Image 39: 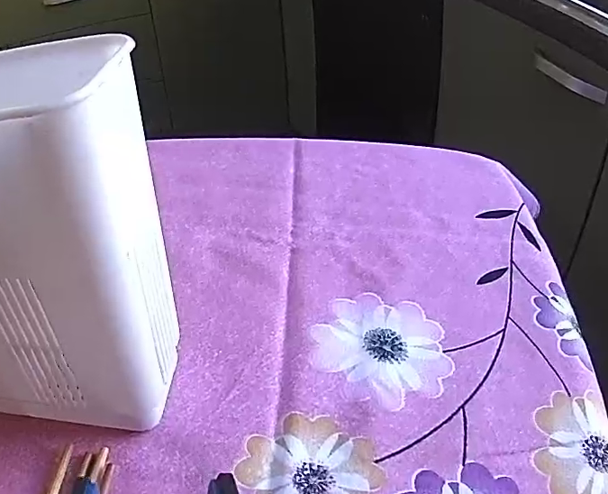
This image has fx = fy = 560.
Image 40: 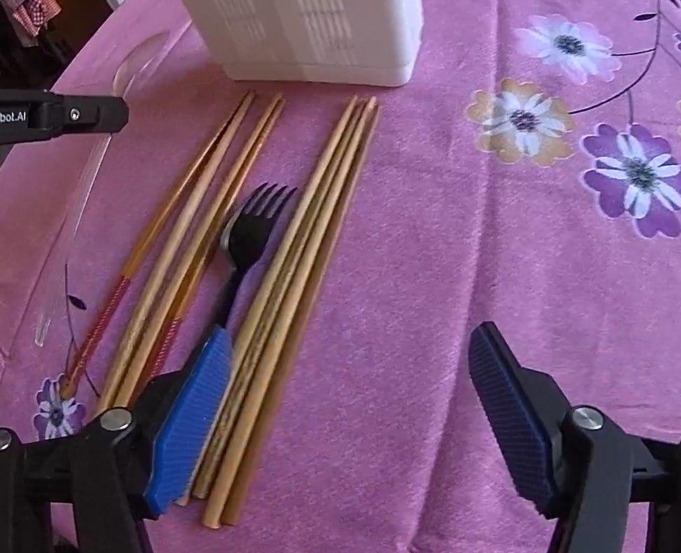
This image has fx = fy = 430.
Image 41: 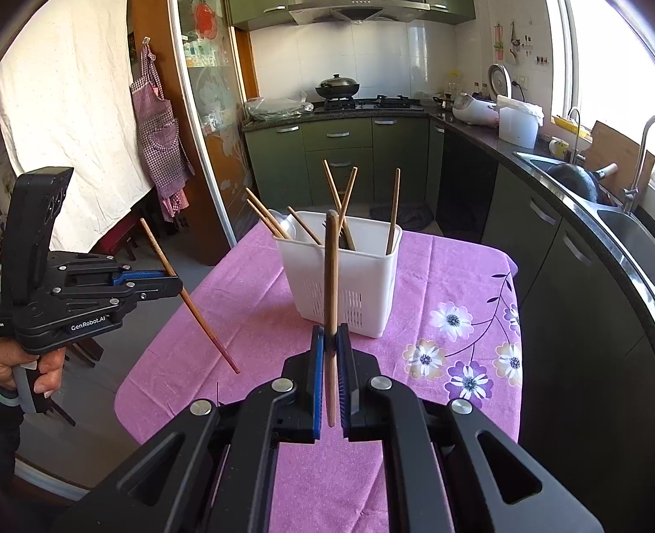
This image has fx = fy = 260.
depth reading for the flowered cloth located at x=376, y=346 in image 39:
278 millimeters
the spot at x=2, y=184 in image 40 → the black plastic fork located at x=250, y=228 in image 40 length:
288 millimeters
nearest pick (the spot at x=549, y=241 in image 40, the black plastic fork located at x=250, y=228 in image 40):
The spot at x=549, y=241 in image 40
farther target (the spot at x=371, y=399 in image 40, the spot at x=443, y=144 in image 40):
The spot at x=443, y=144 in image 40
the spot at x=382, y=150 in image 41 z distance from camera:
1659 millimeters
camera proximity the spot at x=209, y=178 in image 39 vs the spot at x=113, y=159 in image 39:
The spot at x=113, y=159 in image 39
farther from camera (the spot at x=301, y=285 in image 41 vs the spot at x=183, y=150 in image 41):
The spot at x=183, y=150 in image 41
